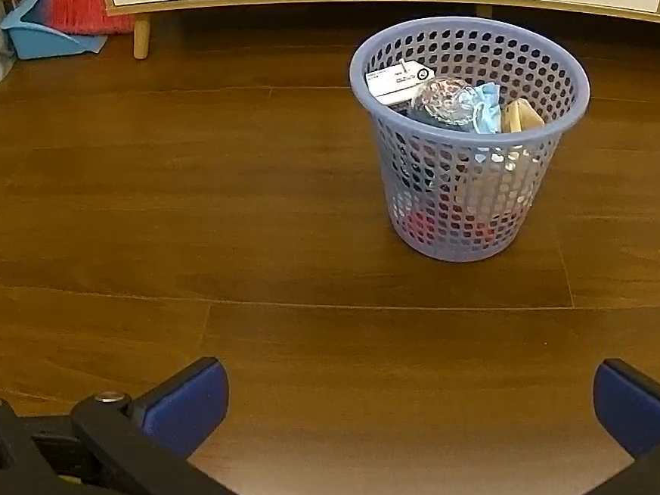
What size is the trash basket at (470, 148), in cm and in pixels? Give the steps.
Physical span ≈ 26.2 cm
Edge pixels: (449, 17), (514, 238)
Span in pixels = √((514 - 449)² + (238 - 17)²) = 230 px
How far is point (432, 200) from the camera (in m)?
0.570
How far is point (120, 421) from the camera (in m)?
0.083
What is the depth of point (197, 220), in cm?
67.5
